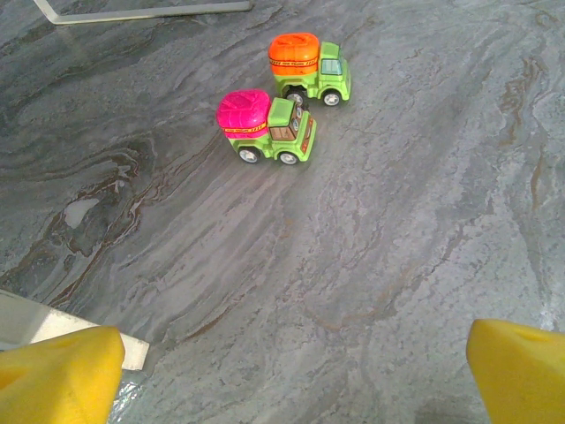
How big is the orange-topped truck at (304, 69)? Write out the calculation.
Physical span ≈ 4.6 cm
Edges: (271, 69), (349, 69)
Span in the image = 349 − 271 = 78 px
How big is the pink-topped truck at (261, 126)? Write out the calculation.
Physical span ≈ 5.4 cm
Edges: (219, 124), (315, 129)
Span in the image = √((315 − 219)² + (129 − 124)²) = 96 px
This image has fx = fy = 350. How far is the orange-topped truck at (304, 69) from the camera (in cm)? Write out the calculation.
Depth = focal length × physical span ÷ span in the image = 350 × 4.6 ÷ 78 = 20.6 cm
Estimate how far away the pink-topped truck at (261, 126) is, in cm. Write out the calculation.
Depth = focal length × physical span ÷ span in the image = 350 × 5.4 ÷ 96 = 19.7 cm
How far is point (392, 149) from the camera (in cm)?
19.4
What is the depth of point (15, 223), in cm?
20.9
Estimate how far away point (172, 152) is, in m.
0.219
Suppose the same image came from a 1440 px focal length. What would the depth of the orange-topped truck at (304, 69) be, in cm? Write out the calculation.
Depth = focal length × physical span ÷ span in the image = 1440 × 4.6 ÷ 78 = 84.9 cm
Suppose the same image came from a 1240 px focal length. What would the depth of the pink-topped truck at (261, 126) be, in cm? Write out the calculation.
Depth = focal length × physical span ÷ span in the image = 1240 × 5.4 ÷ 96 = 69.8 cm
